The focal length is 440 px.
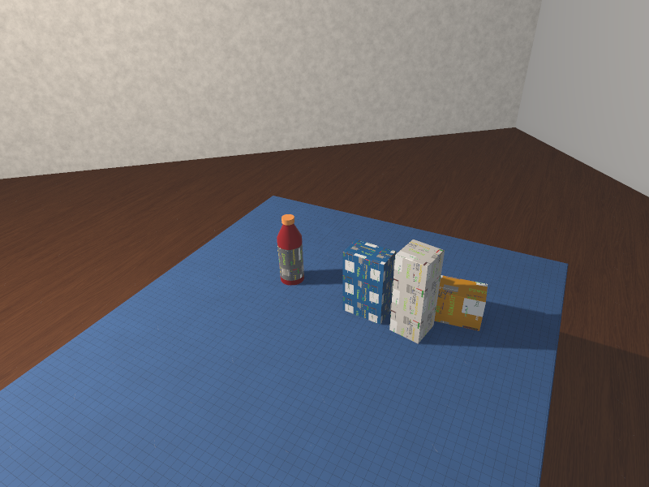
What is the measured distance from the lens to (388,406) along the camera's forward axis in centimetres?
79.5

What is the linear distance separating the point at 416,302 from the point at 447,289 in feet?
0.36

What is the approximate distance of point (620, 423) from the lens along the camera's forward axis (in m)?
1.79

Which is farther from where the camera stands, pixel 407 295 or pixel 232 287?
pixel 232 287

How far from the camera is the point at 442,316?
96.4 cm

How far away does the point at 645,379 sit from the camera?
1.98 meters

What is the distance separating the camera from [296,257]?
1061 millimetres

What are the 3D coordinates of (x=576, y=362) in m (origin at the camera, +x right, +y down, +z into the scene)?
(1.180, 0.557, 2.070)

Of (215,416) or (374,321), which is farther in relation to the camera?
(374,321)

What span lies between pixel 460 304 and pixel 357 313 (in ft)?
0.74

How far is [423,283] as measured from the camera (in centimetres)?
84.0

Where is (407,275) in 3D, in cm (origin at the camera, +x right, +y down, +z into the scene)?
(16.1, 6.2, 85.8)

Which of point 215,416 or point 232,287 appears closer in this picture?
point 215,416

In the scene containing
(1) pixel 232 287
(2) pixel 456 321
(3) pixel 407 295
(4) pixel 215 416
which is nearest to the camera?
(4) pixel 215 416

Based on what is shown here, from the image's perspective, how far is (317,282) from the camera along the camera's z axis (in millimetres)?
1107

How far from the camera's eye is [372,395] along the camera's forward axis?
815 mm

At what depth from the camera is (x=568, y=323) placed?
229.1 cm

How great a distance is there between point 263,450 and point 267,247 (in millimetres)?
624

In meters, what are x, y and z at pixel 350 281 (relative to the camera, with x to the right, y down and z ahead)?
(0.056, 0.082, 0.962)

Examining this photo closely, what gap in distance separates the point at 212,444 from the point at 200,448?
0.062 feet

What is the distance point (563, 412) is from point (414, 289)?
1.42 metres

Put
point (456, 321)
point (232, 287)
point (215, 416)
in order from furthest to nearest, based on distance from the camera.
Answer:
point (232, 287)
point (456, 321)
point (215, 416)

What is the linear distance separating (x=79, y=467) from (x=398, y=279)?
63.5 cm
